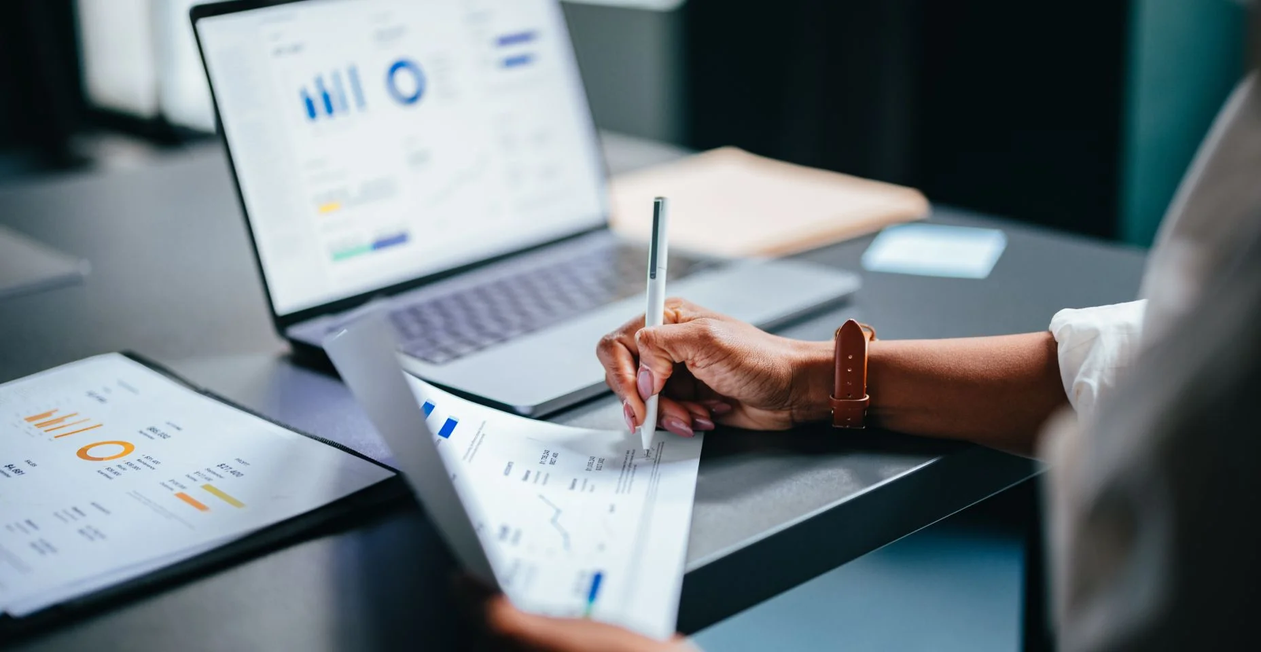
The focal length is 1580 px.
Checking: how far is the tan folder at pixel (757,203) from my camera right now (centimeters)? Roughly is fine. 145 centimeters.
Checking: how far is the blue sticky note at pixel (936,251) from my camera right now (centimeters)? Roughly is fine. 127 centimeters.
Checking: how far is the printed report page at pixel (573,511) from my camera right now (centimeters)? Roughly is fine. 87 centimeters.
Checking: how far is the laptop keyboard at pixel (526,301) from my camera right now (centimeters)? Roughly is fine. 116 centimeters.
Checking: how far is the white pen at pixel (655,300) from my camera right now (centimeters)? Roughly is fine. 96 centimeters.
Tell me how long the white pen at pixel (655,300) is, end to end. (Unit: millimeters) 153 millimeters.
